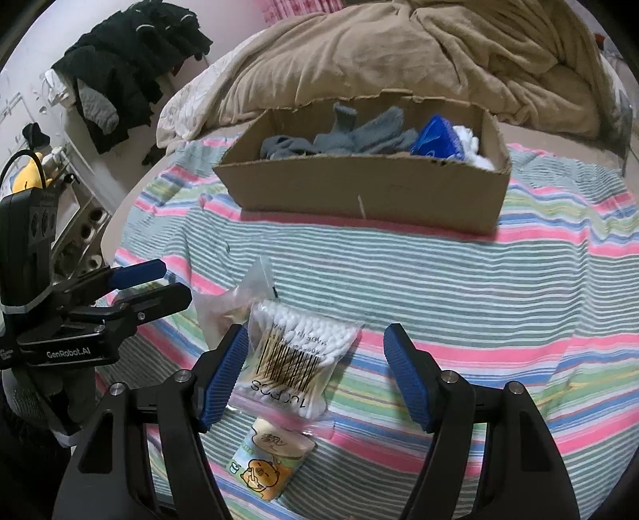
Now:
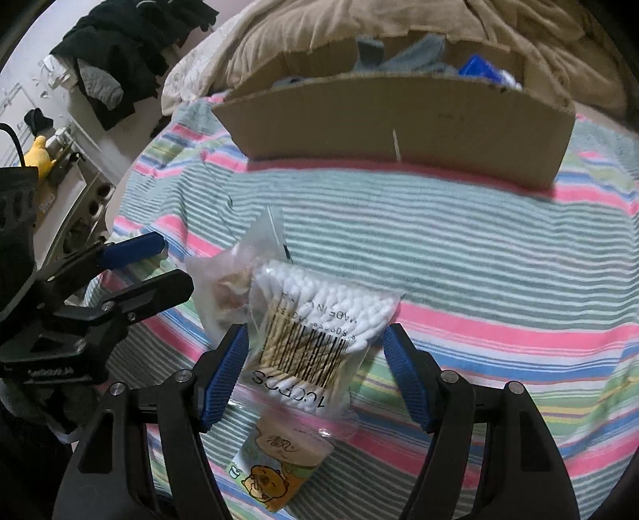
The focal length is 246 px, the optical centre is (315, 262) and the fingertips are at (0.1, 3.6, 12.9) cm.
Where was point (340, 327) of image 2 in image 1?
[314, 348]
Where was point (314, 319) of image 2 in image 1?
[296, 342]
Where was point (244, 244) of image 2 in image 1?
[243, 287]
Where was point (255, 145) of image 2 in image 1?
[248, 200]
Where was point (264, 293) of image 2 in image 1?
[259, 325]
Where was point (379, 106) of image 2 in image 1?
[346, 178]
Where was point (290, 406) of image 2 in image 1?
[279, 408]
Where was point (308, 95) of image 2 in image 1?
[292, 167]
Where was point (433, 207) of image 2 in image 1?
[388, 257]
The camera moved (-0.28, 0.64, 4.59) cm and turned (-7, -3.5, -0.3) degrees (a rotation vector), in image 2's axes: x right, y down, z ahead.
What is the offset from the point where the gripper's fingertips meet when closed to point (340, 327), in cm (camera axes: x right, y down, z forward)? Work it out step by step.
Match in image 1: (314, 348)
Lens distortion: small
Corrected for the turn = (314, 348) rotated by (7, 3.5, 0.3) degrees = (328, 316)
Parallax in x = 328 − 340 = -12 px
Pixels from centre = 328 − 315 = 13 px
Depth = (focal length × move right − pixels from centre × move ahead) ÷ parallax = (246 × (-0.28) − 13 × 4.59) ÷ (-12) = (-68.88 − 59.67) ÷ (-12) = -128.55 ÷ (-12) = 10.7 cm
Right of the camera = (x − centre x) × depth ÷ focal length = (340 − 315) × 10.7 ÷ 246 = 1.1 cm
Down from the camera = (y − centre y) × depth ÷ focal length = (327 − 262) × 10.7 ÷ 246 = 2.8 cm
Offset = (right, down, depth) − fingertips = (1.1, 2.8, 10.7) − (0.1, 3.6, 12.9) = (1.0, -0.8, -2.2) cm
Would closing now pinch that exact spot? maybe
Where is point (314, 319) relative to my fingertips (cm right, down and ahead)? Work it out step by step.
Match in image 1: (296, 342)
Lens distortion: small
Corrected for the turn = (296, 342) rotated by (7, 3.5, 0.3) degrees = (311, 310)
Parallax in y = 310 − 319 = -9 px, too small to triangulate
Estimated depth ≈ 11.0 cm
Right of the camera = (x − centre x) × depth ÷ focal length = (314 − 315) × 11.0 ÷ 246 = 0.0 cm
Down from the camera = (y − centre y) × depth ÷ focal length = (319 − 262) × 11.0 ÷ 246 = 2.5 cm
Offset = (right, down, depth) − fingertips = (0.0, 2.5, 11.0) − (0.1, 3.6, 12.9) = (-0.1, -1.1, -1.9) cm
Would closing now pinch that exact spot? maybe
